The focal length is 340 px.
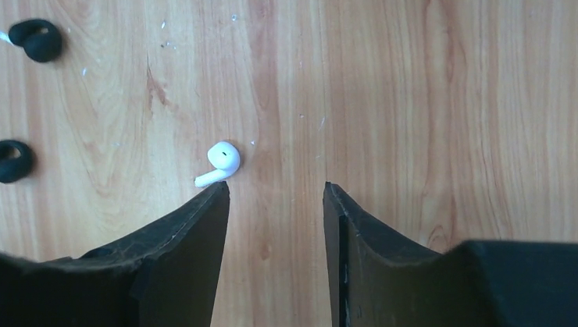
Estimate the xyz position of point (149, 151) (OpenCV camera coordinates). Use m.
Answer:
(-0.081, -0.007, 0.193)

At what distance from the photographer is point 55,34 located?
0.183m

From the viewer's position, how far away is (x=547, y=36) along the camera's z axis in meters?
0.170

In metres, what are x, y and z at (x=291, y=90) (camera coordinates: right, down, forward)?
(0.001, -0.040, 0.183)

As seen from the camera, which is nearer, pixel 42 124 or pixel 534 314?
pixel 534 314

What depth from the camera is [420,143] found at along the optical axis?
0.182 meters

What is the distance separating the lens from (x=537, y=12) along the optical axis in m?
0.169

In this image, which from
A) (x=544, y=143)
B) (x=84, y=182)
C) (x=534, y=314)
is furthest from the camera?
(x=84, y=182)

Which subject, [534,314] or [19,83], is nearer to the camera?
[534,314]

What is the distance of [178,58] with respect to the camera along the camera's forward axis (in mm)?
185

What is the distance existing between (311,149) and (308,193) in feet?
0.081

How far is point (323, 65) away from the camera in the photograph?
0.180 metres

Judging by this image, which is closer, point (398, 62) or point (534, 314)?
point (534, 314)

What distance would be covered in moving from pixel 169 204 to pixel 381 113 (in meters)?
0.131

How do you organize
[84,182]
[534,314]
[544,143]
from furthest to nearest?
[84,182]
[544,143]
[534,314]

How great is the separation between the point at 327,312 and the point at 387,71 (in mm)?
141

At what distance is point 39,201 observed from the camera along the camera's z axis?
7.95 inches

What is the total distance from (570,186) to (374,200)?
0.338 ft

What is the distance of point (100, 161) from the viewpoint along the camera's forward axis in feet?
0.643

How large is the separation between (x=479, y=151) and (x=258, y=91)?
12.3 cm

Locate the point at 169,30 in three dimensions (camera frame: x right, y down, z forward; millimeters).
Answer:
(-67, -74, 184)

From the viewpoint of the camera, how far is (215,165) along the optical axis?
188 mm

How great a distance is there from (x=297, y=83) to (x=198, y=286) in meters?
0.118
